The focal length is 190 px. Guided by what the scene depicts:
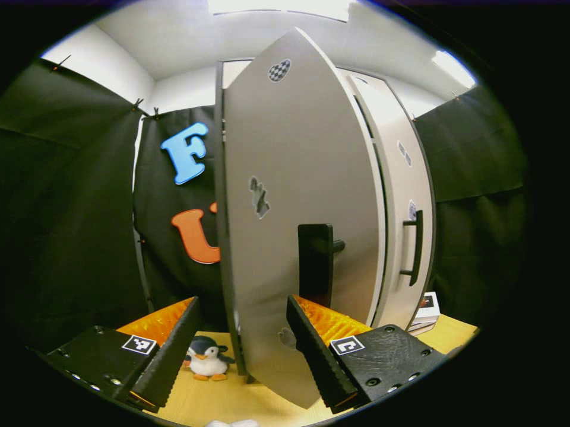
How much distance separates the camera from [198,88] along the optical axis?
1169mm

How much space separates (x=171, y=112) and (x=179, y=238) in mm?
790

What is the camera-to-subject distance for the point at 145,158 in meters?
0.716

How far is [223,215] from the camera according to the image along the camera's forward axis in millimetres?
314

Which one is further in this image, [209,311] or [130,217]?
[209,311]

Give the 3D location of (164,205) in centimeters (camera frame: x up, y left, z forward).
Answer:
(4.5, 55.5, 75.0)

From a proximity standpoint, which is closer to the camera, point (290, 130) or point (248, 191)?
point (290, 130)

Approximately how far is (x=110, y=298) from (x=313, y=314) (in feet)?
2.703

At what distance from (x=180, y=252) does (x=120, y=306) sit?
1.384 ft

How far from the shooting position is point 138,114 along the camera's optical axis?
2.133 feet

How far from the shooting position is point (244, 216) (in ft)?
0.931

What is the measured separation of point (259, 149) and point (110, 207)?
720mm

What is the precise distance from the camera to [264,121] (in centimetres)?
24.0

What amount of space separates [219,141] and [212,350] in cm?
62.3

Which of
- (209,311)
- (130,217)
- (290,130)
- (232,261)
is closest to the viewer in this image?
(290,130)

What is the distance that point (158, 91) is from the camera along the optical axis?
1.089 m

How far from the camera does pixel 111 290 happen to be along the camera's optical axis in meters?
0.453

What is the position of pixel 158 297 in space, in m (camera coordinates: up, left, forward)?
(-0.486, 0.613, 0.705)

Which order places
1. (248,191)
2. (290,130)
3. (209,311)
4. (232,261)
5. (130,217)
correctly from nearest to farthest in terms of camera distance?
1. (290,130)
2. (248,191)
3. (232,261)
4. (130,217)
5. (209,311)

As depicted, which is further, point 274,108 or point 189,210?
point 189,210

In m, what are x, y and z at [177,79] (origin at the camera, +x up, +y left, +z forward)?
(1.478, 0.919, 1.142)

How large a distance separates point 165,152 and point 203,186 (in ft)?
0.973

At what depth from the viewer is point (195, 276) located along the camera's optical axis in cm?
76.9
